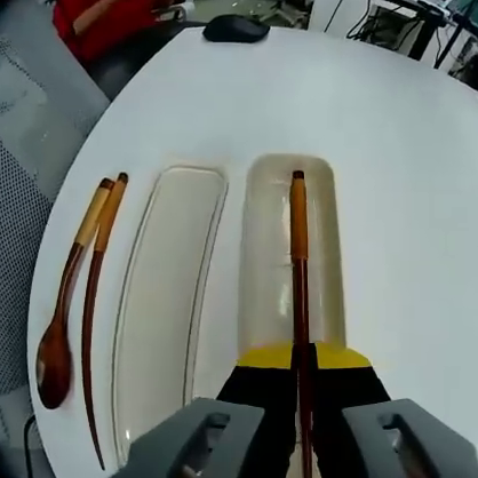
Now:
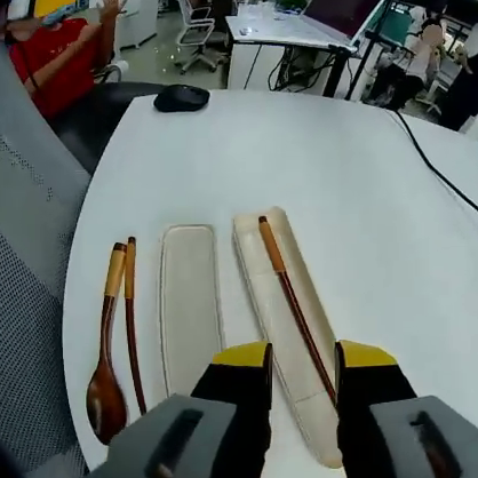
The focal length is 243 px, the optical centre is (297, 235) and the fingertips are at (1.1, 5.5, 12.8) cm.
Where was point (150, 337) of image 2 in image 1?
[108, 304]
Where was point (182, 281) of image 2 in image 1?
[164, 238]
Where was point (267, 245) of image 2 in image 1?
[293, 213]
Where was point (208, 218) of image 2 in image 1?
[227, 164]
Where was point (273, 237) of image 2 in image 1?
[306, 205]
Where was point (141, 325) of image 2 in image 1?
[103, 286]
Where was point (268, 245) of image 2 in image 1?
[294, 213]
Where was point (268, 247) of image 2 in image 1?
[293, 217]
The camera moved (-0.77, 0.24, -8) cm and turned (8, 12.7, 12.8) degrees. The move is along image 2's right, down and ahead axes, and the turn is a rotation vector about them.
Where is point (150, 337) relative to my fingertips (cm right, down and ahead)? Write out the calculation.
Match in image 1: (108, 304)
Lens distortion: too large to triangulate
Depth ≈ 16.0 cm
Right of the camera ≈ -12.2 cm
Down from the camera ≈ 8.4 cm
From the fingertips = (right, down, depth) − fingertips = (-12.2, 8.4, 16.0) − (1.1, 5.5, 12.8) = (-13.3, 2.9, 3.2) cm
Is that point where the fingertips would close? no
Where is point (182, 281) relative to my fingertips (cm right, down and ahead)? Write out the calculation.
Match in image 1: (164, 238)
Lens distortion: noticeable, but triangulation still works here
Corrected for the turn = (164, 238) rotated by (-8, -12.7, -12.8) degrees = (88, 318)
Disparity in x = 88 − 182 = -94 px
Pixels from centre = 88 − 297 = -209 px
Depth = (focal length × move right − pixels from centre × move ahead) ÷ disparity = (243 × (-0.77) − (-209) × (-8)) ÷ (-94) = (-187.11 − 1672) ÷ (-94) = -1859.11 ÷ (-94) = 19.8 cm
Right of the camera ≈ -10.4 cm
Down from the camera ≈ 4.2 cm
From the fingertips = (right, down, depth) − fingertips = (-10.4, 4.2, 19.8) − (1.1, 5.5, 12.8) = (-11.5, -1.3, 7.0) cm
Is that point where the fingertips would close? no
